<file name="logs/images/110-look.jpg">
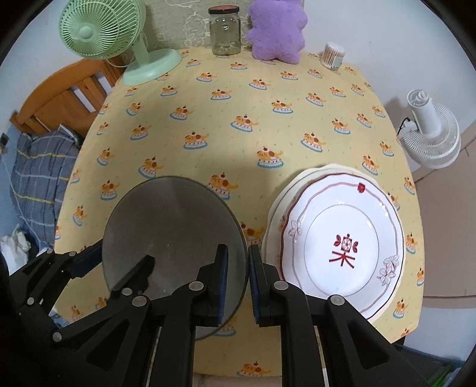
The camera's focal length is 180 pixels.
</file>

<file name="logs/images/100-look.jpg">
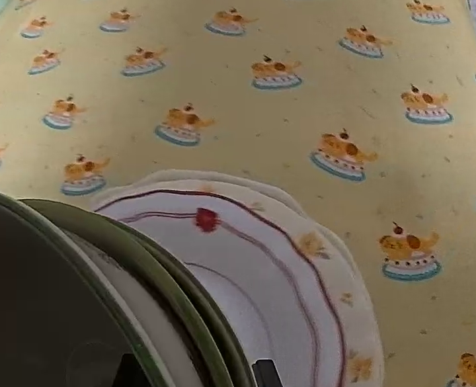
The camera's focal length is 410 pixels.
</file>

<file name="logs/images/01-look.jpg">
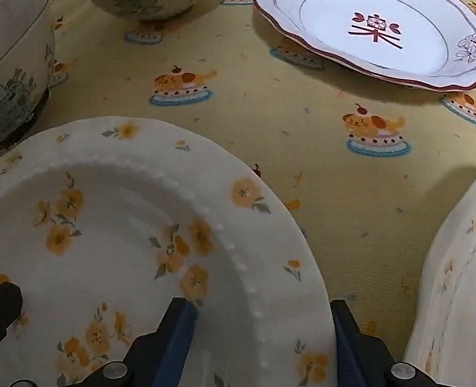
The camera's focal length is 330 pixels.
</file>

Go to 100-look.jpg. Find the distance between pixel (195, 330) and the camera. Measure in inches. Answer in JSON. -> {"estimate_in": 3.4}
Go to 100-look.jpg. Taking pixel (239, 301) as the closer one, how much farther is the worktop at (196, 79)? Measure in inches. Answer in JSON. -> {"estimate_in": 4.7}
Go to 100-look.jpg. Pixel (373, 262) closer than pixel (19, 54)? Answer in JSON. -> {"estimate": true}
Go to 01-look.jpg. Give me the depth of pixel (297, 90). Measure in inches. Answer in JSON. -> {"estimate_in": 7.2}
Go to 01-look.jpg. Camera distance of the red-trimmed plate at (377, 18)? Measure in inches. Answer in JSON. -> {"estimate_in": 8.3}
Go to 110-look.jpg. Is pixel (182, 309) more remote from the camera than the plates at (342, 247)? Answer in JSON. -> {"estimate": false}
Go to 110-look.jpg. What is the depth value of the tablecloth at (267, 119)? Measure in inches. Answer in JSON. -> {"estimate_in": 11.0}
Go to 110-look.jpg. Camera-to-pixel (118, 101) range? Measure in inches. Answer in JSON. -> {"estimate_in": 12.3}
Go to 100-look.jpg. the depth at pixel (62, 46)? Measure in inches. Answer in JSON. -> {"estimate_in": 14.7}
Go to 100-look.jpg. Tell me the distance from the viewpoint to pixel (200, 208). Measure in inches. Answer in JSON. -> {"estimate_in": 8.1}
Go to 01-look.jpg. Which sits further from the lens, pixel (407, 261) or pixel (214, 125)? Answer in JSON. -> {"estimate": "pixel (214, 125)"}
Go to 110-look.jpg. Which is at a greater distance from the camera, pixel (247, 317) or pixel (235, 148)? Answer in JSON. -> {"estimate": "pixel (235, 148)"}
